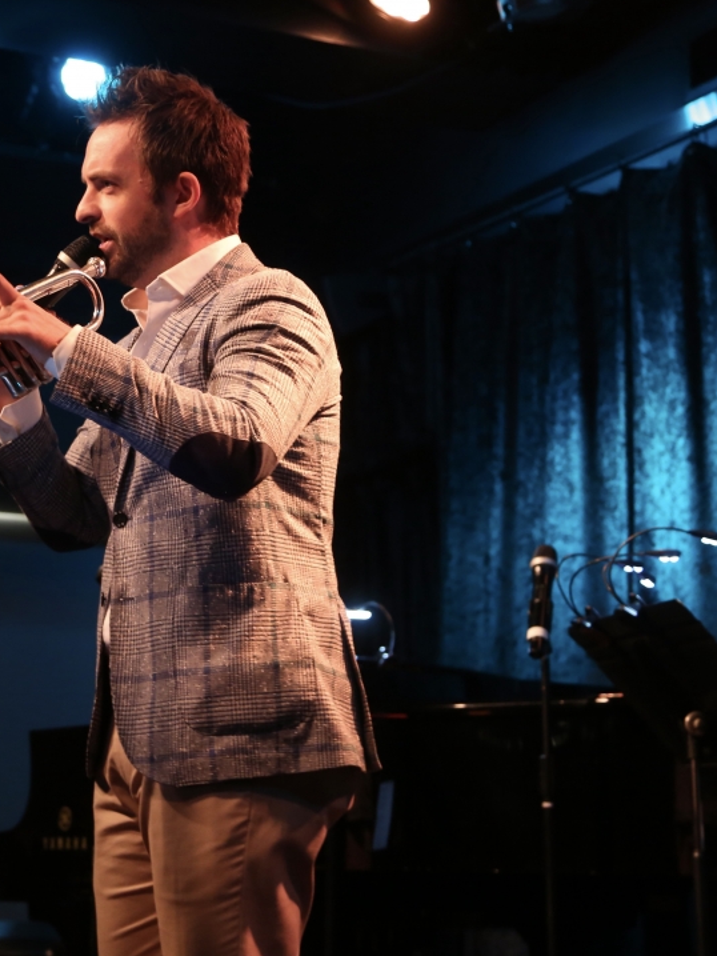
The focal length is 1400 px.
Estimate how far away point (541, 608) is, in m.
3.611
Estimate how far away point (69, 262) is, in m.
2.188
